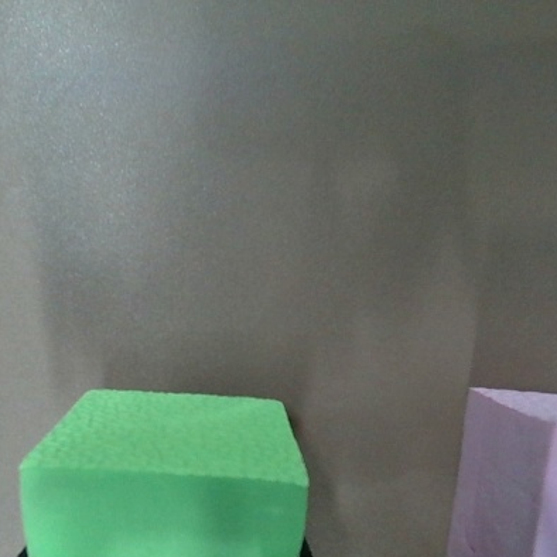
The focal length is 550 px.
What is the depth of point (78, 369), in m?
0.188
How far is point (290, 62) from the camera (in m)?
0.176
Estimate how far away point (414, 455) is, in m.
0.189
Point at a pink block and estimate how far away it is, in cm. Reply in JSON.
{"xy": [553, 519], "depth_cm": 13.3}
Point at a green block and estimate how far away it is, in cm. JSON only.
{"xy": [164, 501], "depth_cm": 11.2}
